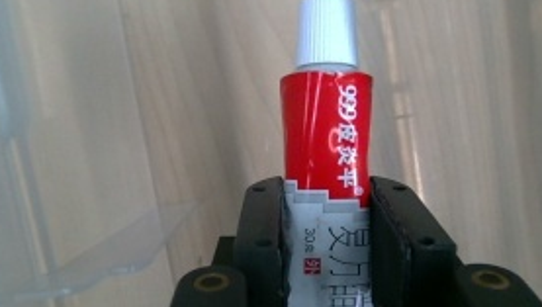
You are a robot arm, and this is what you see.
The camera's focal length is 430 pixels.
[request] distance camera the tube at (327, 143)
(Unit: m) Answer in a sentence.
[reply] The tube at (327, 143) has a depth from the camera of 0.088 m.
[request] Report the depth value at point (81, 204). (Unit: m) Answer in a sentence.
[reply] From where the picture was taken, point (81, 204) is about 0.165 m away.
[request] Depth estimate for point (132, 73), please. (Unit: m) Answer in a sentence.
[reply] By my estimate, point (132, 73) is 0.165 m from the camera.
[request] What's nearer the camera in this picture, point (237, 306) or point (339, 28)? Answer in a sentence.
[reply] Of the two, point (237, 306) and point (339, 28), the one nearest the camera is point (237, 306).
